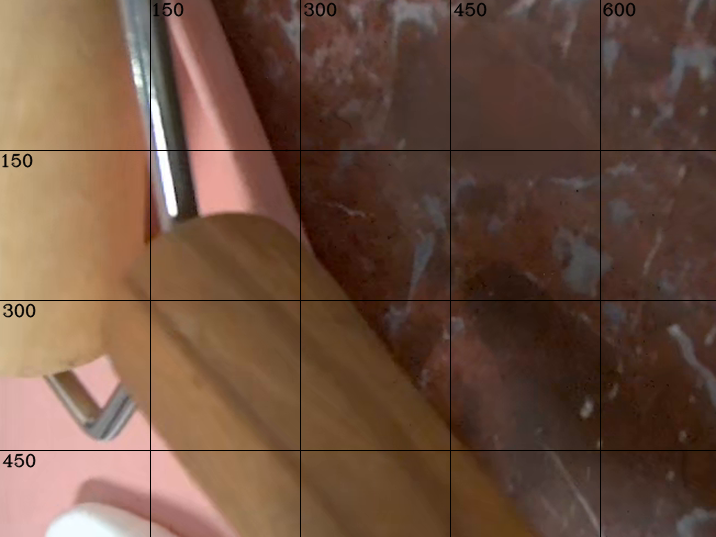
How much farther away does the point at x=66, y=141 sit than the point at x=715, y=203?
4.1 cm.
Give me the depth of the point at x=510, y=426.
11.5 cm.
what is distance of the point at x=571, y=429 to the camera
10.6 cm.
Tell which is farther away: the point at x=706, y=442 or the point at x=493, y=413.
The point at x=493, y=413.
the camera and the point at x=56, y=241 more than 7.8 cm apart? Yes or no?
Yes.
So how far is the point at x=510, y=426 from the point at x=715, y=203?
4.7 cm.
